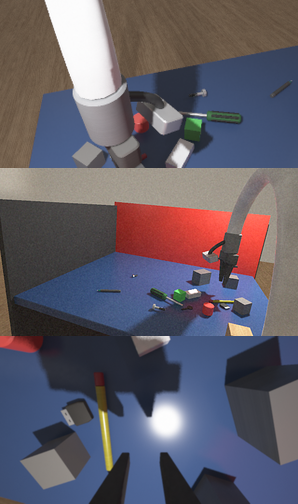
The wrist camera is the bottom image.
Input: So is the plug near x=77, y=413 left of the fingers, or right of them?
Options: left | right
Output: left
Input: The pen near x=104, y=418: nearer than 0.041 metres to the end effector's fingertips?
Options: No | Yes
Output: No
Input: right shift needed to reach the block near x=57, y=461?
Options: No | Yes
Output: No
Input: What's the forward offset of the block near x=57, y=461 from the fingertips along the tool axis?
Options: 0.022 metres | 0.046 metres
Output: 0.022 metres
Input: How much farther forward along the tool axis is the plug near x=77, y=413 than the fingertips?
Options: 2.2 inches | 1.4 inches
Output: 2.2 inches
